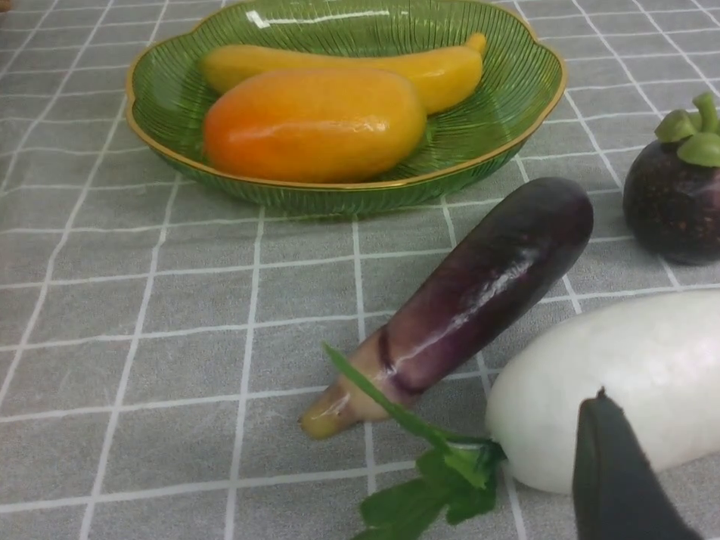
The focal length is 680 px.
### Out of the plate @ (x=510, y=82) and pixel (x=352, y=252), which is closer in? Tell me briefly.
Of the plate @ (x=510, y=82) and pixel (x=352, y=252), the lower depth value goes to pixel (x=352, y=252).

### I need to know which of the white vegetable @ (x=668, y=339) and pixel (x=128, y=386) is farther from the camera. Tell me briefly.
Between the white vegetable @ (x=668, y=339) and pixel (x=128, y=386), the object deeper in the scene is pixel (x=128, y=386).

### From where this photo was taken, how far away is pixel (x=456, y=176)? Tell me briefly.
The z-distance from the camera to pixel (x=456, y=176) is 33.7cm.

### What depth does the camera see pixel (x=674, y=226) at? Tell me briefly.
Relative to the camera, pixel (x=674, y=226) sits at a depth of 29.8cm.

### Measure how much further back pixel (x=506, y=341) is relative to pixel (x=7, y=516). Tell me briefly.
Pixel (x=506, y=341) is more remote from the camera than pixel (x=7, y=516) by 4.1cm.

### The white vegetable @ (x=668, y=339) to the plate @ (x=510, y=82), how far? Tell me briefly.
Taking depth into account, the white vegetable @ (x=668, y=339) and the plate @ (x=510, y=82) are 25.3cm apart.

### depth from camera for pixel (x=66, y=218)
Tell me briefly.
Pixel (x=66, y=218) lies at roughly 37.7cm from the camera.

